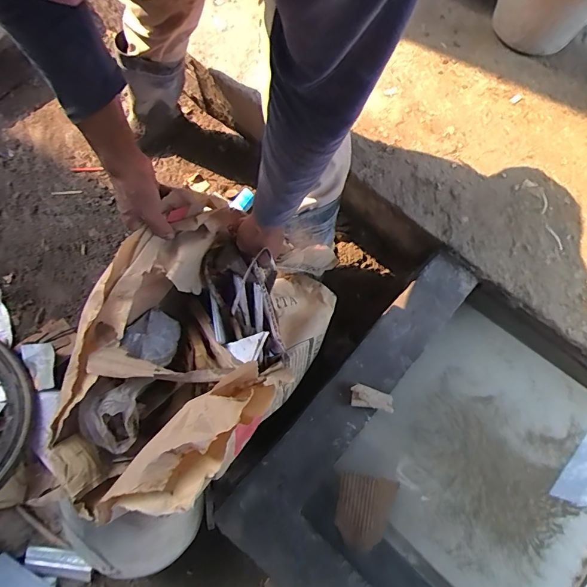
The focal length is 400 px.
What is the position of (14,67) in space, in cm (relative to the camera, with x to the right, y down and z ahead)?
(-90.7, -73.6, 130.9)

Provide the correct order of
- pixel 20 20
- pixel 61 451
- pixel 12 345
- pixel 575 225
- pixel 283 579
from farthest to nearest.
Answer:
pixel 12 345
pixel 575 225
pixel 283 579
pixel 61 451
pixel 20 20

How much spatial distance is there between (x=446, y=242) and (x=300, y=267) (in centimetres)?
32.0

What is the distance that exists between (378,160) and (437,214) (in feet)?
0.607

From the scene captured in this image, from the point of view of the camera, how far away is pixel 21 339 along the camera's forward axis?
1001mm

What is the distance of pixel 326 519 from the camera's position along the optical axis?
2.566 ft

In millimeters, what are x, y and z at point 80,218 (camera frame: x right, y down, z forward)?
(-609, -214, 1151)

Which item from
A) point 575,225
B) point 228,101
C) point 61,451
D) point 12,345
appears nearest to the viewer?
point 61,451

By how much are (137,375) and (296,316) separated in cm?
37.9

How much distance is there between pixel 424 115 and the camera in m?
0.976

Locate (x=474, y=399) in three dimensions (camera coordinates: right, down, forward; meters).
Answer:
(0.415, 0.244, 0.925)

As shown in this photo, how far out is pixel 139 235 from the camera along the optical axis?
629mm

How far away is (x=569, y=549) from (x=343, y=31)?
1.016 meters

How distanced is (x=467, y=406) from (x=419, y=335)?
8.84 inches

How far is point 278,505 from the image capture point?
0.752 meters

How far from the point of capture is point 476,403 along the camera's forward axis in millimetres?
922

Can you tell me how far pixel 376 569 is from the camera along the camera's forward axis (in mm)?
768

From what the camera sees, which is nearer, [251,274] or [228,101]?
[251,274]

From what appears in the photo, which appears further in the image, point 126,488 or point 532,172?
point 532,172

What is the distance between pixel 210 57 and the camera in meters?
1.034

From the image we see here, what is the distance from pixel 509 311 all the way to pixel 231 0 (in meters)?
1.082

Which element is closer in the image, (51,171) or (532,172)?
(532,172)

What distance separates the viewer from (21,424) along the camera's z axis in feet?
3.085
